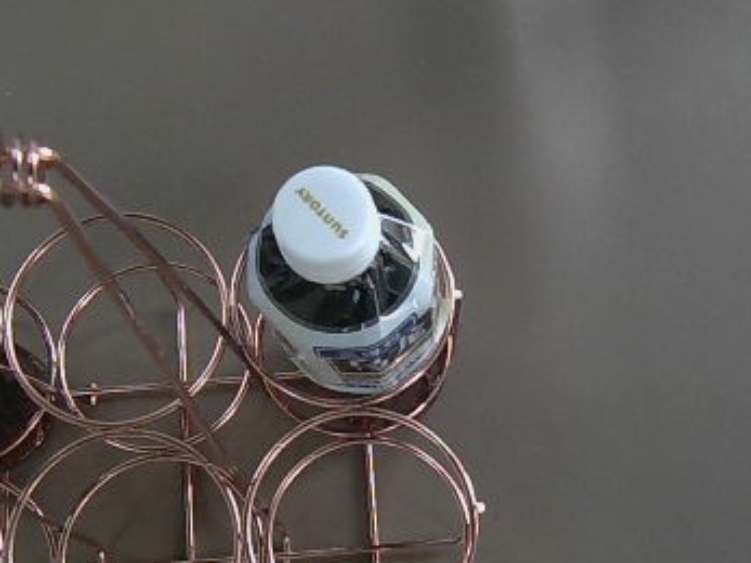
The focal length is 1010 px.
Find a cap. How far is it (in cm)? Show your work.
Position in the image: (323, 217)
Opposite edges: (308, 170), (344, 279)
Apparent size = √((344 - 308)² + (279 - 170)²) = 115 px
Real size ≈ 3.3 cm
Depth = focal length × real size / apparent size = 1010 × 3.3 / 115 = 29.0 cm
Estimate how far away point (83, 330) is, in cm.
50.5
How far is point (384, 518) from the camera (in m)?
0.483
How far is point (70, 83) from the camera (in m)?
0.534
